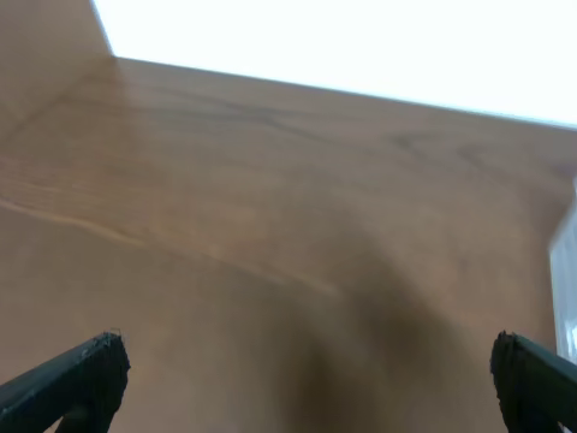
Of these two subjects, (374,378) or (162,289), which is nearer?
(374,378)

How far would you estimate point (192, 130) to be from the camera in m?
0.545

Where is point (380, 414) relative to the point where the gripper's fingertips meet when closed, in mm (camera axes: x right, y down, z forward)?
(67, 118, 200)

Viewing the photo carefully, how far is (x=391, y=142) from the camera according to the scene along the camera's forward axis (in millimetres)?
511

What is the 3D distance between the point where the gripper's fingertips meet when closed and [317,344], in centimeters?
25.2

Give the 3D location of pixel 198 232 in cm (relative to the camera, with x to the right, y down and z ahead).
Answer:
(-9.5, 1.7, 42.2)

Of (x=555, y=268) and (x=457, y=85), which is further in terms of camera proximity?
(x=457, y=85)

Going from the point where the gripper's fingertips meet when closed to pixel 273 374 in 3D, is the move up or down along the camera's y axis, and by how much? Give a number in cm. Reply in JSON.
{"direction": "down", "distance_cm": 9.5}

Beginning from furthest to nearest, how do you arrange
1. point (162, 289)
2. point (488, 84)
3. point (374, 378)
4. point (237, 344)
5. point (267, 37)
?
1. point (267, 37)
2. point (488, 84)
3. point (162, 289)
4. point (237, 344)
5. point (374, 378)

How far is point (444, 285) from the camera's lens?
36.6 cm

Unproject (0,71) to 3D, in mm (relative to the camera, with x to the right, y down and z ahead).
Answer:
(-375, -189, 522)

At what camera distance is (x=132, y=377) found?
0.324 meters

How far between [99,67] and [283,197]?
17.65 inches

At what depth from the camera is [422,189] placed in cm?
45.1

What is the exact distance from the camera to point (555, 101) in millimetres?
502

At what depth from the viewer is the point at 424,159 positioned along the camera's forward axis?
486 millimetres

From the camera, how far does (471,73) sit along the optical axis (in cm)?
51.1

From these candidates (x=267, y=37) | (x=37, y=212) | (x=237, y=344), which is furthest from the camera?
(x=267, y=37)

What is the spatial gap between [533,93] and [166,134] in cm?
49.7

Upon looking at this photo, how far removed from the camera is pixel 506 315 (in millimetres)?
342

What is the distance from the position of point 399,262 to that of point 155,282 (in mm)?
240

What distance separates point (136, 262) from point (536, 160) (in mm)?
487

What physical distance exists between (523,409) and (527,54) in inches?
20.58

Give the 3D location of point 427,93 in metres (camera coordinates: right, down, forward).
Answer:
(0.201, -0.178, 0.554)

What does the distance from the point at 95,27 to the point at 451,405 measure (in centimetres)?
72.3

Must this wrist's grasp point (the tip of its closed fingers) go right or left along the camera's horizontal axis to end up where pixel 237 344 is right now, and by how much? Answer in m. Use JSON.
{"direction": "left", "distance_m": 0.047}

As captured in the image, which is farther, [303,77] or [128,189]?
[303,77]
